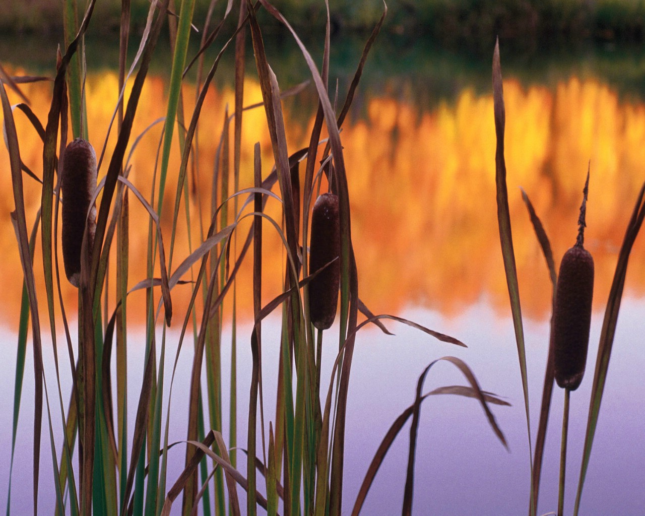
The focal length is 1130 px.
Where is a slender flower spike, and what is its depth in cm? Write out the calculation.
Pixel: (573, 309)
Opposite edges: (567, 388), (588, 175)
Span in the image = √((588 - 567)² + (388 - 175)²) = 214 px
Physical span ≈ 24.4 cm
Depth = focal length · physical span / span in the image = 1130 · 24.4 / 214 = 128.8 cm
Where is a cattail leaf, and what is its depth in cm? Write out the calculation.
Pixel: (509, 239)
Opposite edges: (496, 42), (531, 513)
Span in the image = √((531 - 496)² + (513 - 42)²) = 472 px
Physical span ≈ 52.0 cm
Depth = focal length · physical span / span in the image = 1130 · 52.0 / 472 = 124.5 cm
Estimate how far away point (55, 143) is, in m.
1.321
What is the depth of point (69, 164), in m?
1.274
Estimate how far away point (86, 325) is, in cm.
127.7
